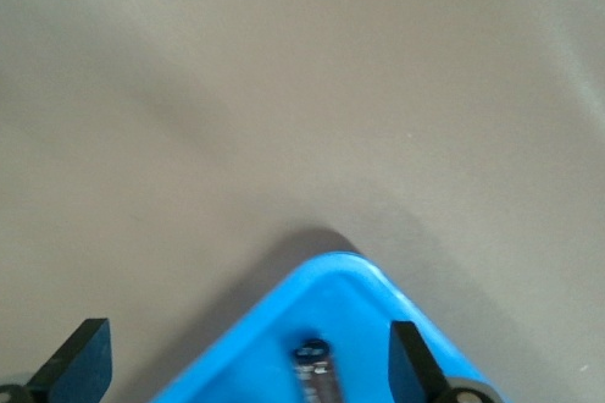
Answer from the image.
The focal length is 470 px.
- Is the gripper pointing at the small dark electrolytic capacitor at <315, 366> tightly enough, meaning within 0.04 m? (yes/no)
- no
